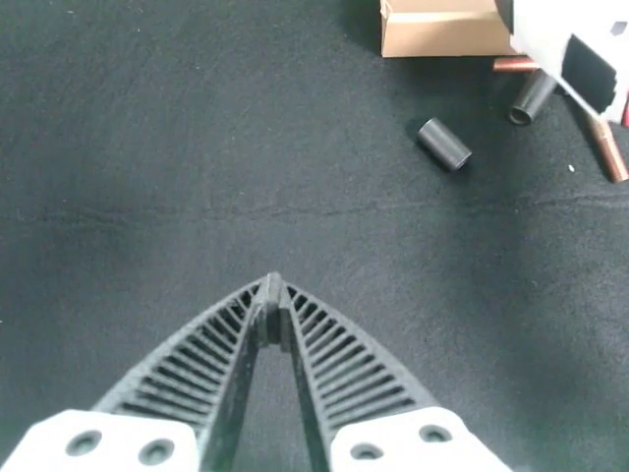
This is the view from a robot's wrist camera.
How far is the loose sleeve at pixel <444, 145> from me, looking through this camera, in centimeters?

It's 28 cm away.

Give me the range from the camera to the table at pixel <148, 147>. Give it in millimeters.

Approximately 309 mm.

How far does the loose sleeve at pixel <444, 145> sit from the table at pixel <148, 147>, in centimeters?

Close to 20 cm.

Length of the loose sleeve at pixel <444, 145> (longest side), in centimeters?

close to 3 cm

